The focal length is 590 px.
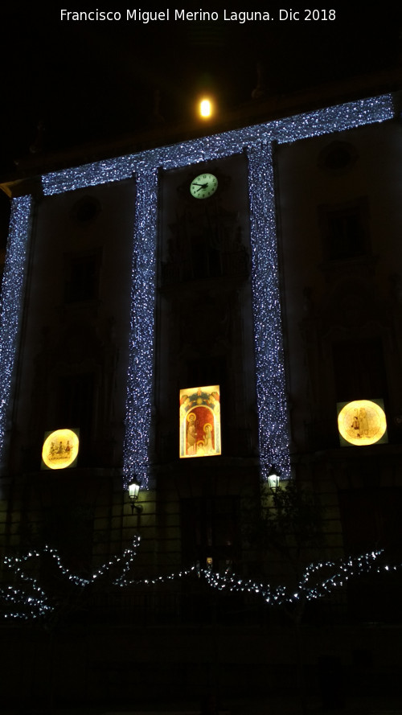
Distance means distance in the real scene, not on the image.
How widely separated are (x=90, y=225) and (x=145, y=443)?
35.4 ft

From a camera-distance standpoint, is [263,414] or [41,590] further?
[263,414]

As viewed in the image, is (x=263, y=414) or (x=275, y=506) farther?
(x=263, y=414)

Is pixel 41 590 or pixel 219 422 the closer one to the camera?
pixel 41 590

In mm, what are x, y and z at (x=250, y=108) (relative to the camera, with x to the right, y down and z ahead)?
(2131, -10708, 25281)

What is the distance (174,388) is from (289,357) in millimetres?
4454

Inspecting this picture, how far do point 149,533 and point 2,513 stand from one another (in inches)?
239

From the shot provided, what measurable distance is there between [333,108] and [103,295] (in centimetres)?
1226

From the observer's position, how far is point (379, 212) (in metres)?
22.2

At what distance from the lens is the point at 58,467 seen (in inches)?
853

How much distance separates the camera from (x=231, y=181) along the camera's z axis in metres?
24.8

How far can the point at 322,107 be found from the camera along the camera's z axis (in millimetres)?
24312

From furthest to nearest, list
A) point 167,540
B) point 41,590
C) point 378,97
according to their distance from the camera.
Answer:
point 378,97, point 167,540, point 41,590

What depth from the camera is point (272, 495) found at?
58.7 feet

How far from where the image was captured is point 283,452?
19953 millimetres

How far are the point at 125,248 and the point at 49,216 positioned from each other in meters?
4.80

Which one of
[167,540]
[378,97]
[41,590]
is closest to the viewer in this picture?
[41,590]

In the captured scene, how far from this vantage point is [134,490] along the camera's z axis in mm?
20344

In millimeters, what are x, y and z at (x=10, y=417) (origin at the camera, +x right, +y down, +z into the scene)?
(-7701, 2400, 23656)

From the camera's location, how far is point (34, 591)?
17.8 m

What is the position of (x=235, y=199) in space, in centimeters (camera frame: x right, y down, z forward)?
(143, -662, 2452)

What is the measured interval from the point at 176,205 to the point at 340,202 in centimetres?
698

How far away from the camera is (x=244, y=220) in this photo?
23969 mm
